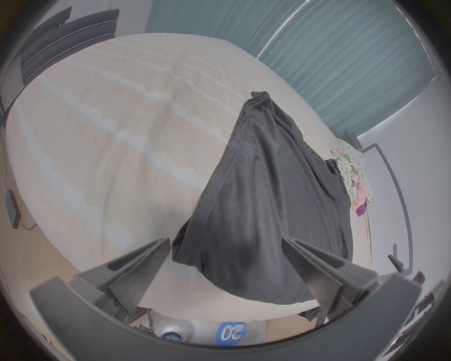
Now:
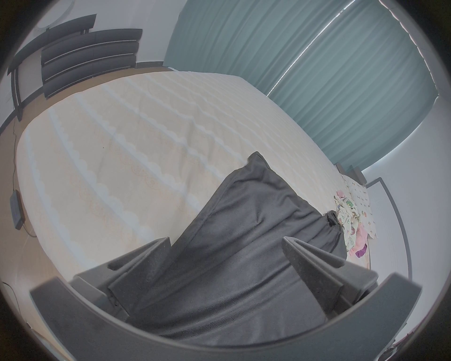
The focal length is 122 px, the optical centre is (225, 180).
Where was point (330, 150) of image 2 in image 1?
[324, 114]
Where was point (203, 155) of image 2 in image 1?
[189, 80]
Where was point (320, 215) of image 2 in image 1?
[321, 159]
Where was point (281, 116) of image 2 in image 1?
[272, 74]
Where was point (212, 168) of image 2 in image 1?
[199, 90]
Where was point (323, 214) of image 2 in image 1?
[323, 159]
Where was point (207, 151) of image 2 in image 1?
[194, 79]
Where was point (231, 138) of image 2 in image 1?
[219, 75]
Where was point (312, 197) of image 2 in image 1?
[309, 141]
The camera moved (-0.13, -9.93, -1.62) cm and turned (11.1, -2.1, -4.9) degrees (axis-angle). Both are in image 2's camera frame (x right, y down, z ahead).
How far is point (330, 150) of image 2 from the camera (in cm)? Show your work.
Same point in image 1: (324, 114)
Lens distortion: too large to triangulate
Depth ≈ 129.3 cm
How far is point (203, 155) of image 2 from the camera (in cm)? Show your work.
Same point in image 1: (189, 80)
Lens distortion: too large to triangulate
Depth ≈ 23.0 cm
